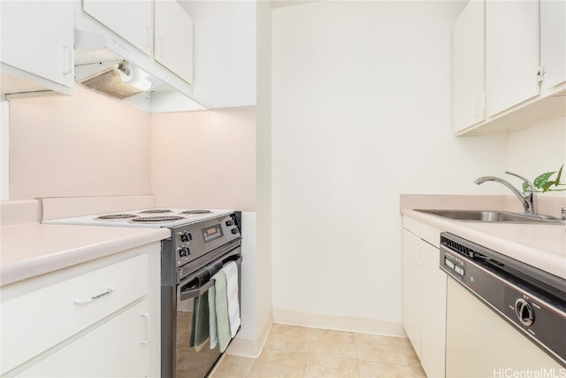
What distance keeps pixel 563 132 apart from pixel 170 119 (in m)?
2.31

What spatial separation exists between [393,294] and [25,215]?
2.20 meters

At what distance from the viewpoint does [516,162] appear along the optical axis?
1782 mm

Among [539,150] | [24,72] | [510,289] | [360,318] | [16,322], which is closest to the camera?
[16,322]

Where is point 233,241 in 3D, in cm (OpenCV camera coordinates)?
(-29, 31, 163)

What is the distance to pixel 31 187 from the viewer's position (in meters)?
1.22

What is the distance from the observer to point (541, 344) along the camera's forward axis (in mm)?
609

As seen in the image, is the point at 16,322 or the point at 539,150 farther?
the point at 539,150

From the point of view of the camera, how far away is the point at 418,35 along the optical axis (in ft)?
6.51

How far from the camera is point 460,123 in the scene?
1802 mm

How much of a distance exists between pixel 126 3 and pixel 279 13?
1.25 metres

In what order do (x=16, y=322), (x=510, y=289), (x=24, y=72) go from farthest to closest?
(x=24, y=72) → (x=510, y=289) → (x=16, y=322)

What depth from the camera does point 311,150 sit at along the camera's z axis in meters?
2.14

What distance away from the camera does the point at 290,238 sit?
7.14 feet

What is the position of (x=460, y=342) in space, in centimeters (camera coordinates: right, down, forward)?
(69, 60, 107)

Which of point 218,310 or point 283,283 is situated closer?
point 218,310

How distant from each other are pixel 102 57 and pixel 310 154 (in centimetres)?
142

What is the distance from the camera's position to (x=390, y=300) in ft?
6.65

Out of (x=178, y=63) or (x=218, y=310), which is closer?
(x=218, y=310)

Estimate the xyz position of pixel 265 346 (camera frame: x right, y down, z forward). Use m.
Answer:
(-0.12, 1.08, 1.87)

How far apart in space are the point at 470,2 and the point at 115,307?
2.39 metres

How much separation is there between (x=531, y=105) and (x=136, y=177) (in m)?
2.23

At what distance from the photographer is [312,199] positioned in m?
2.13
